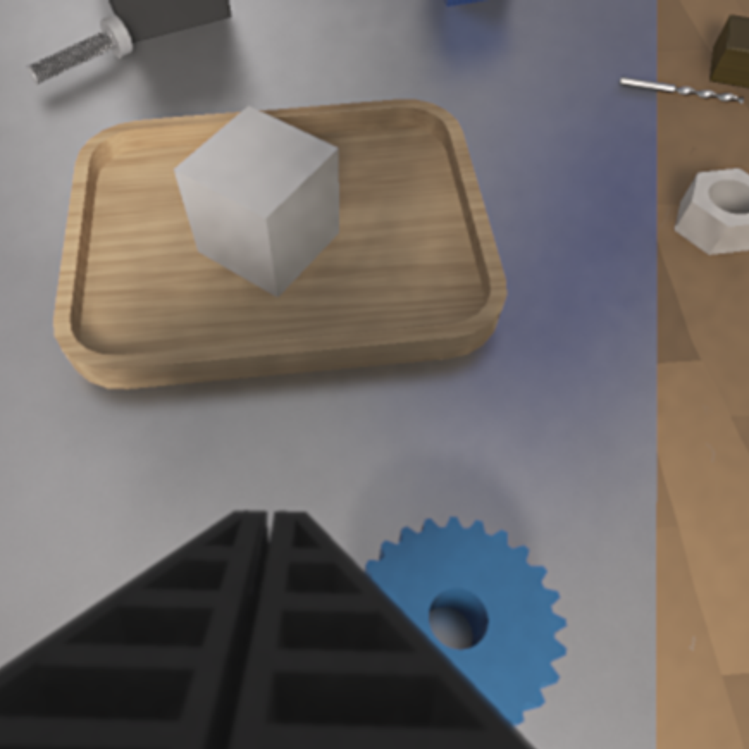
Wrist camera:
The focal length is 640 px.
### To get my fingers lined up with pixel 653,253, which way and how far do I move sideways (m)? Round it.
right 0.12

### To get my fingers lined up with the bolt, which way and how far do I move sideways (m)? Round it.
left 0.10

### To get my fingers lined up with the gear, which way and how far do I move sideways (m)? Round it.
right 0.04

